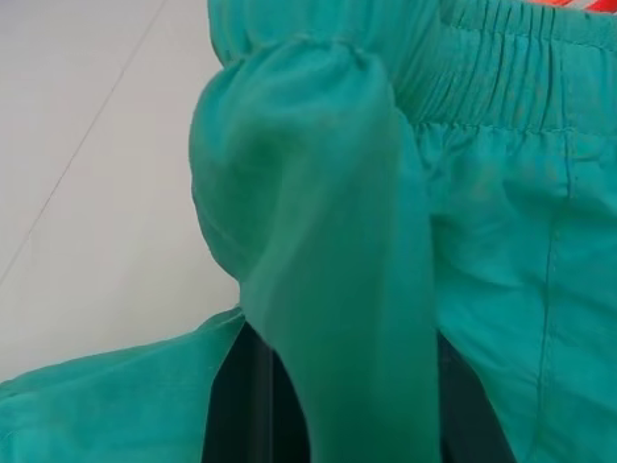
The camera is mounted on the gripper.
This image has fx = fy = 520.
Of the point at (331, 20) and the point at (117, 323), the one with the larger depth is the point at (117, 323).
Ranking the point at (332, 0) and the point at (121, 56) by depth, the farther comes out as the point at (121, 56).
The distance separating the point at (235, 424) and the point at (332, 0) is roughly 55 millimetres.
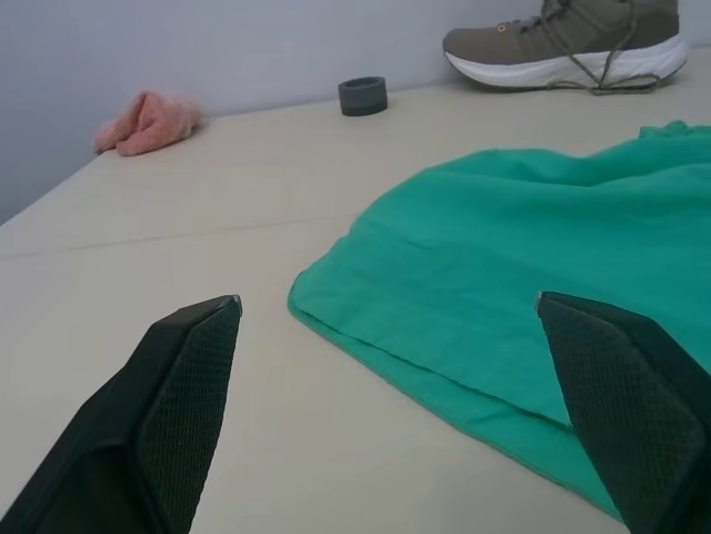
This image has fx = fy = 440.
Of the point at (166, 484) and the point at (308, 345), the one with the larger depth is the point at (308, 345).
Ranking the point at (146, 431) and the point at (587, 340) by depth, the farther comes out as the point at (587, 340).
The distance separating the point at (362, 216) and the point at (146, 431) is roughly 243 millimetres.
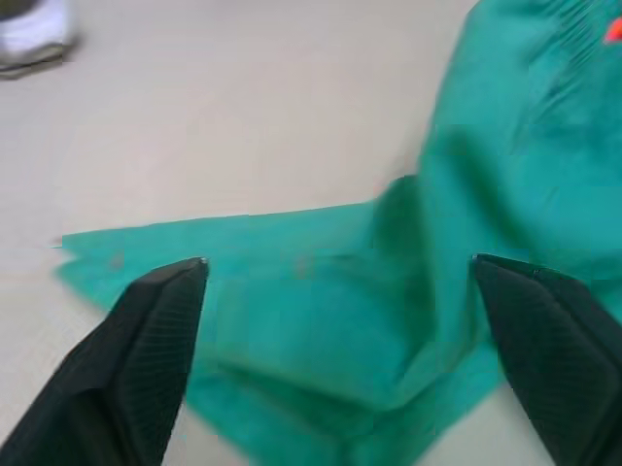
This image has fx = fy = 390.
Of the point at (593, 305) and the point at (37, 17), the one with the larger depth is the point at (37, 17).
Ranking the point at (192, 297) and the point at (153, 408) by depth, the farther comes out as the point at (192, 297).
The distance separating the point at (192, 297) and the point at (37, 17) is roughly 422 millimetres.
